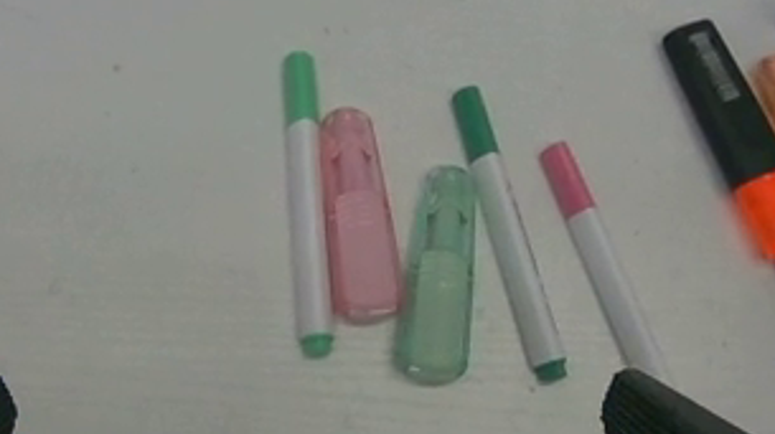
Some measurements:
Want the pink-capped pen at column 600, row 255 closer to the image centre? Push it from which side, left or right?
Right.

To correct an aim that landed on the pink highlighter at column 357, row 214 when the pink-capped pen at column 600, row 255 was the target, which way in the image should it move, right or left?
Right.

To line the green-capped pen at column 303, row 199 up vertically with the green highlighter at column 435, row 275 in the picture, must the green-capped pen at column 303, row 199 slide to the right?
Yes.

To widen the gap between the green highlighter at column 435, row 275 and the green-capped pen at column 303, row 199 by moving only the green highlighter at column 435, row 275, should it be shoved left or right in the image?
Right.

